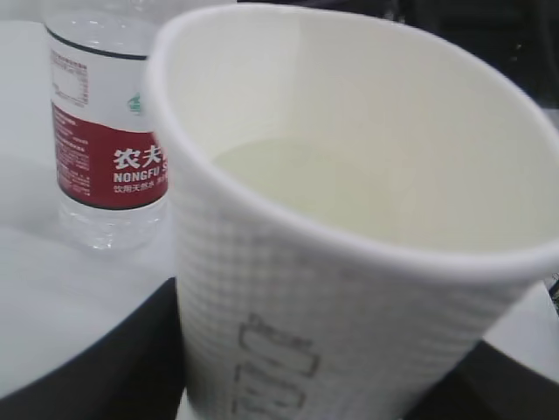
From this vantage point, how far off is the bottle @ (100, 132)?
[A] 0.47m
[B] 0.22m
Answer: [B]
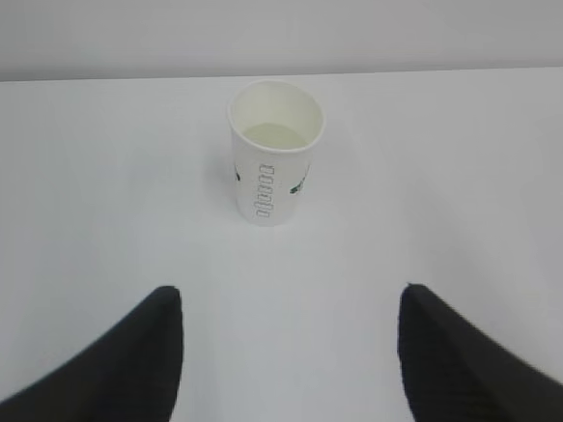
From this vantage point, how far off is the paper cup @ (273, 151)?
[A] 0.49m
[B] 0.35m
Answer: [B]
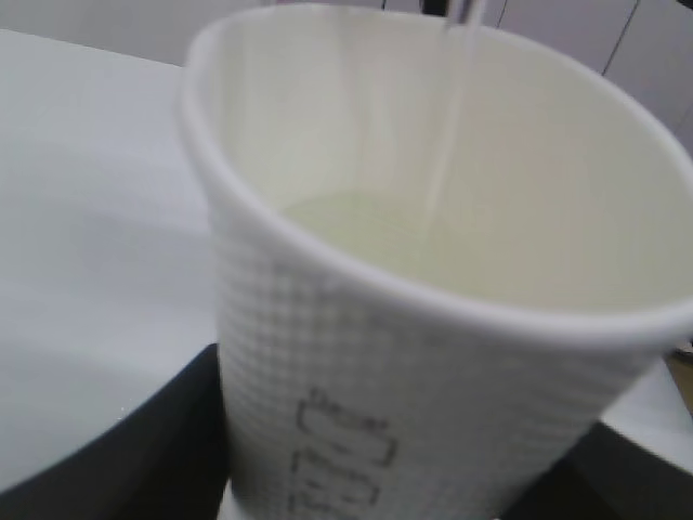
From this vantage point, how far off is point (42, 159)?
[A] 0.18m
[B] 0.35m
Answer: [B]
